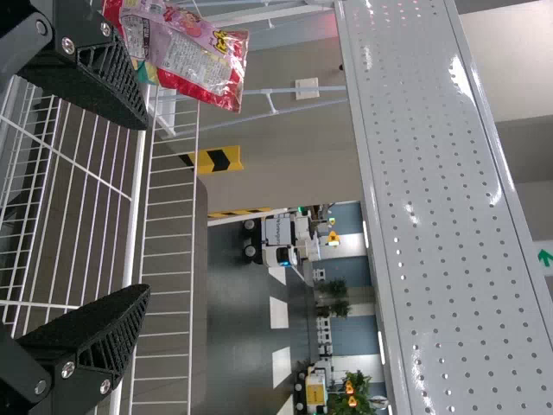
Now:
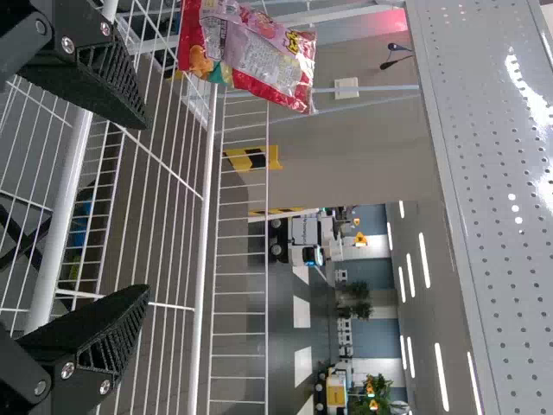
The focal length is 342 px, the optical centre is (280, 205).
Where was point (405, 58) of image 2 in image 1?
hidden
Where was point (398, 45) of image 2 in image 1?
hidden
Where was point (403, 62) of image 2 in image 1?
hidden
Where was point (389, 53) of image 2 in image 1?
hidden
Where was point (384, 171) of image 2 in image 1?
[359, 168]
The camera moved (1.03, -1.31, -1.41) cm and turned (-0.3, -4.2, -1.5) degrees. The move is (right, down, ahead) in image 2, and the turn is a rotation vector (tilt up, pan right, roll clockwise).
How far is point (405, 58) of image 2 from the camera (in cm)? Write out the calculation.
Match in image 1: hidden, so can't triangulate
Estimated depth ~ 170.2 cm
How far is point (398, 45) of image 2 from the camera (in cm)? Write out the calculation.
Match in image 1: hidden, so can't triangulate
Estimated depth ~ 175.5 cm
